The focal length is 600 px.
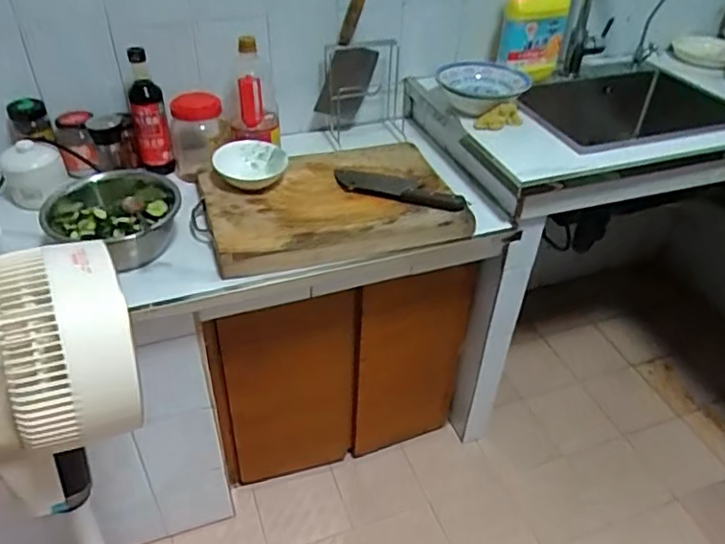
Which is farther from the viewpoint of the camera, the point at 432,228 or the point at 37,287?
the point at 432,228

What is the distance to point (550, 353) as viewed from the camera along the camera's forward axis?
1802mm

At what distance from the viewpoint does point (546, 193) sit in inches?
42.13

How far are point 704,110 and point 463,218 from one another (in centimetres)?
91.7

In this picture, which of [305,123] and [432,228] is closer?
[432,228]

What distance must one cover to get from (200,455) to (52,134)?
65.7 cm

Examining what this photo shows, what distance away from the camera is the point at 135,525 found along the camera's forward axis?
1.252 meters

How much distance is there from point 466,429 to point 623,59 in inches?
38.93

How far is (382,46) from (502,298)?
0.570 metres

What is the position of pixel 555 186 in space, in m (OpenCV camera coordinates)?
(0.348, -0.155, 1.073)

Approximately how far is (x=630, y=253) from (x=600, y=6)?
837 millimetres

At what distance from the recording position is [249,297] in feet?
3.109

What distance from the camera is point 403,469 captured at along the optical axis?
57.54 inches

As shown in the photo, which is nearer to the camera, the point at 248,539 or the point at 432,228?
the point at 432,228

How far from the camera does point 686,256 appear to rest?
6.084ft

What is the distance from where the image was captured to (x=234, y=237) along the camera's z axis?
0.946 meters

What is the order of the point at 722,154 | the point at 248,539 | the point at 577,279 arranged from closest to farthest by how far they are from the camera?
the point at 722,154 → the point at 248,539 → the point at 577,279

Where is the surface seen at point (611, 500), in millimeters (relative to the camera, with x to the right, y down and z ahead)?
(612, 561, 1466)

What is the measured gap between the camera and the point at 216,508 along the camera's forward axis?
131.9 centimetres

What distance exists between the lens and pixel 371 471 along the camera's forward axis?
1.456m

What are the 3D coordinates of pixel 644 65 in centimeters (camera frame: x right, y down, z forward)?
(69.9, -51.3, 146.9)

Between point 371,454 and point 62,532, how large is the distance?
0.706 meters

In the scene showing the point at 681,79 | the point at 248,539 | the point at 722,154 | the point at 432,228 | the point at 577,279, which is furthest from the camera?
the point at 577,279
